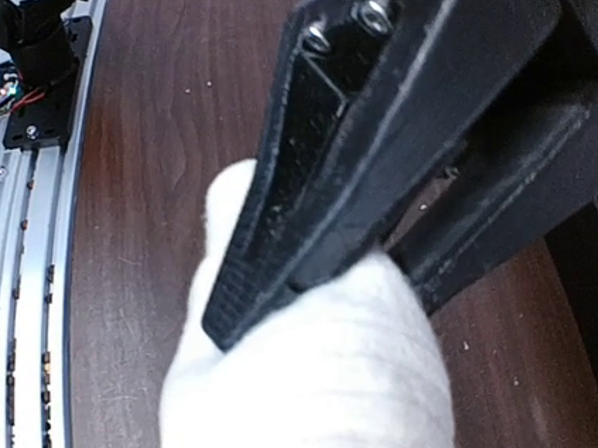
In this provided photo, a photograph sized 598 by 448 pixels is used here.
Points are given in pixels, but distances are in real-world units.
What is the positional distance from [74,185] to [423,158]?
38.0cm

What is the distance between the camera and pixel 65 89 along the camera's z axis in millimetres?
424

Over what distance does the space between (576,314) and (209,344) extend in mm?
357

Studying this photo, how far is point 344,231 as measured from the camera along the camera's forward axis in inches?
2.69

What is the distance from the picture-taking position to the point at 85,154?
0.40 metres

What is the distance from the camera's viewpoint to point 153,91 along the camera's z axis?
0.44 meters

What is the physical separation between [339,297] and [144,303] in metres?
0.29

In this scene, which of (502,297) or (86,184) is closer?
(502,297)

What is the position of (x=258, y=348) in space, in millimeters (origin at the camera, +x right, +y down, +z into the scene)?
(-6, 18, 68)

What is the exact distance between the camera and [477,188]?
0.08 metres

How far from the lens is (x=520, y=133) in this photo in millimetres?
75

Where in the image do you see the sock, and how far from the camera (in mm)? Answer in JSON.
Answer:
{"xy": [314, 440], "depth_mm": 56}

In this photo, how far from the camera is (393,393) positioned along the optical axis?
0.199 feet

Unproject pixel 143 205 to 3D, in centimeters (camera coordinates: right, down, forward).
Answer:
(-12.6, -1.5, 37.5)

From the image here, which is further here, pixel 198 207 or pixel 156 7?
pixel 156 7

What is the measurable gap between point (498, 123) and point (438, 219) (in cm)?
2.1

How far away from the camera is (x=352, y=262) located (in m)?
0.07

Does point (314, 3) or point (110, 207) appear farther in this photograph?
point (110, 207)
